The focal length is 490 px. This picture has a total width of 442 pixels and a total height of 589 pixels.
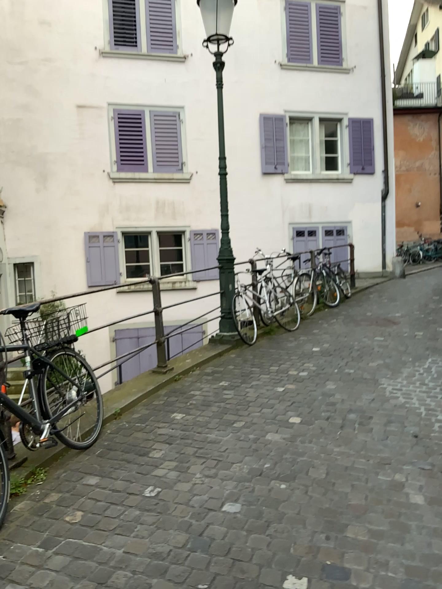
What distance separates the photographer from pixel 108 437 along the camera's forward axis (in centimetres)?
342

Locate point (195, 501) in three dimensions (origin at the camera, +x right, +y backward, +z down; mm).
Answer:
(-138, -2588, 1095)

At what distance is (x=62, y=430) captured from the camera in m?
3.44

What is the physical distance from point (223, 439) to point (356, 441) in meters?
0.88

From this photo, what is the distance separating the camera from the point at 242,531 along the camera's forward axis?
7.62 feet

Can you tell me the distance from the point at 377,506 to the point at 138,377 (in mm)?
2856

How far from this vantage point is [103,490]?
2723 millimetres

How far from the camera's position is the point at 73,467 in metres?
2.99

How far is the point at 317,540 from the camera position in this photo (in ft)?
7.36

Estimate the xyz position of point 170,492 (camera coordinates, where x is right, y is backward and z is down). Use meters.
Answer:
(-0.28, -2.68, 1.09)

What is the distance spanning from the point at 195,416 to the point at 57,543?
1.60 m

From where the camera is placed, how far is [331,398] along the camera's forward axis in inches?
159

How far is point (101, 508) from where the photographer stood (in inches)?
100

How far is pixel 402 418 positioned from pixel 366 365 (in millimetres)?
1286

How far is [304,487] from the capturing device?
2.69 m

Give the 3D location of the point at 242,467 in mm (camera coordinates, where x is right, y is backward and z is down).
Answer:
(118, -2951, 1042)
